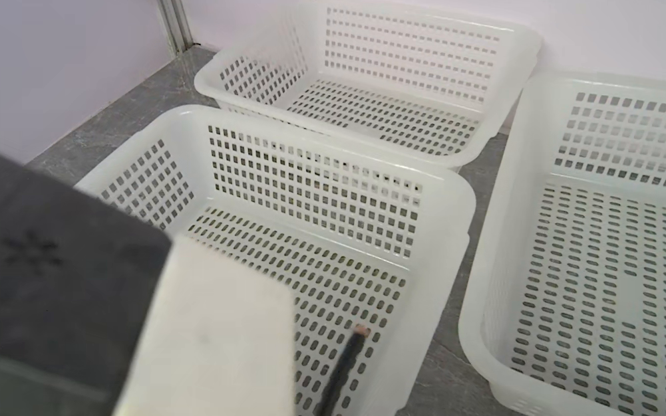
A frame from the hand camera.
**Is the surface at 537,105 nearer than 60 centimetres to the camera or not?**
Yes.

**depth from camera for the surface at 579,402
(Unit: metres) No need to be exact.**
0.26 metres.

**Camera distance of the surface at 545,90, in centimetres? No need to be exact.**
49 centimetres.

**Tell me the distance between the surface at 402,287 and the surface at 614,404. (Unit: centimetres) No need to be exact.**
19 centimetres.

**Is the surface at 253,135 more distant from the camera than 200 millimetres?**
Yes.

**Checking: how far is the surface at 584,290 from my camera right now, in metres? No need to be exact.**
0.42 metres.

